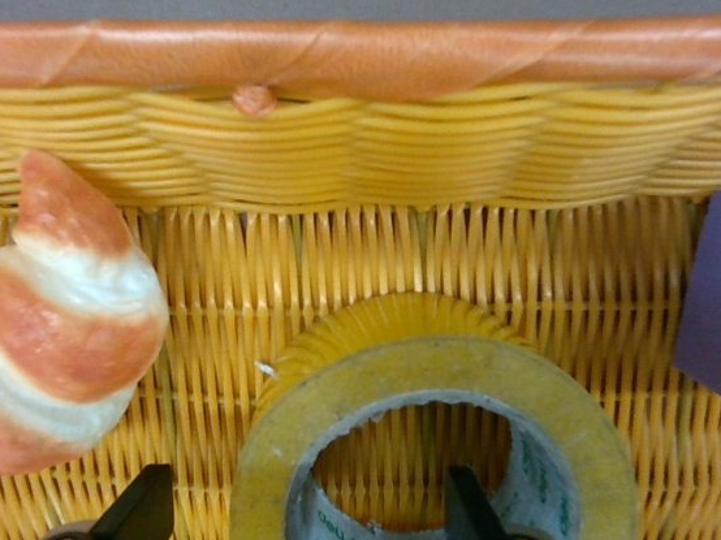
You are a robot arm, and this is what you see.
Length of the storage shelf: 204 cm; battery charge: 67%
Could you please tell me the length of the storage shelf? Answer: 204 cm
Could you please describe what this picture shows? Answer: A yellow woven basket with an orange-brown rim holds a roll of tape, a croissant-like item and a partly visible purple object, with two dark gripper fingertips at the bottom edge.
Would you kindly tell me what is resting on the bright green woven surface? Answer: The woven surface is yellow, not green.
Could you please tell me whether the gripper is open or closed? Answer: The gripper is open.
hmm, the croissant at (x=43, y=329)... left of my hand or right? Answer: Left
